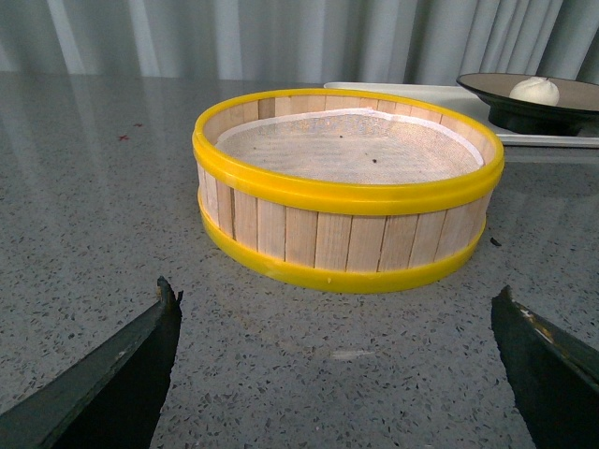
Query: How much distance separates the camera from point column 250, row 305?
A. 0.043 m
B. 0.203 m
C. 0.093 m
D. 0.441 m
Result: B. 0.203 m
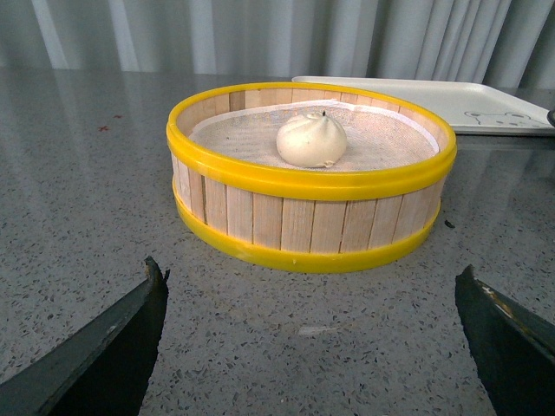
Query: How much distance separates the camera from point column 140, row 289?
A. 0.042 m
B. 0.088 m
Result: B. 0.088 m
